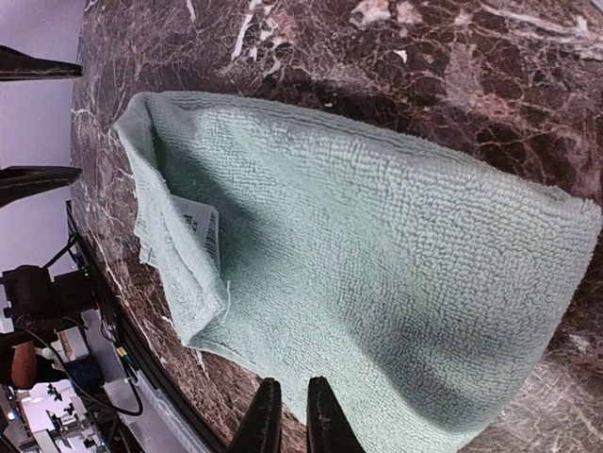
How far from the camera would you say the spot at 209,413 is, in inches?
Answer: The depth is 10.0in.
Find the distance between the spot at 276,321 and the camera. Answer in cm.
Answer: It's 14.0cm away.
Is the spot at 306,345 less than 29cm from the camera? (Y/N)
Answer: Y.
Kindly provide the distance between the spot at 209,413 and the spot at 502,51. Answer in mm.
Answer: It's about 319mm.
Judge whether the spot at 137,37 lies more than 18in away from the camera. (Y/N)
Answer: N.
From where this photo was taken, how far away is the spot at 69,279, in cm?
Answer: Close to 38.7cm.
